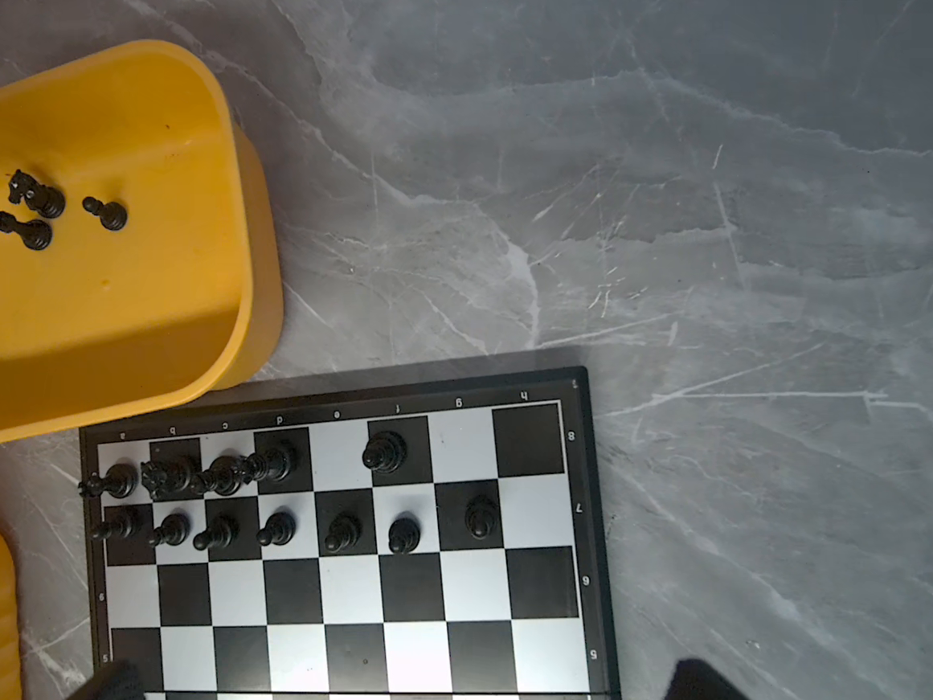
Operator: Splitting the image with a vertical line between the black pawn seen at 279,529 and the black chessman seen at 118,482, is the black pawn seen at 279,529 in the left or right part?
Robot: right
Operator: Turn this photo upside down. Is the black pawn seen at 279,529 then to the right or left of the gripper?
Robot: right
